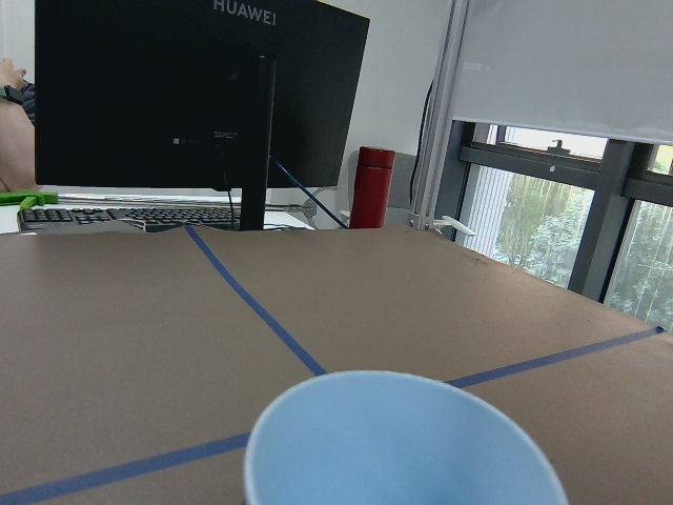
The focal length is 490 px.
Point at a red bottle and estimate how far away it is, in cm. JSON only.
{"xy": [374, 162], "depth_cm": 80.9}
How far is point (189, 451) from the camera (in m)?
0.251
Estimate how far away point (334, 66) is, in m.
0.842
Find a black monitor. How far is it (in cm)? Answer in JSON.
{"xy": [155, 86], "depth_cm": 66.1}
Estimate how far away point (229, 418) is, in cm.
28.2
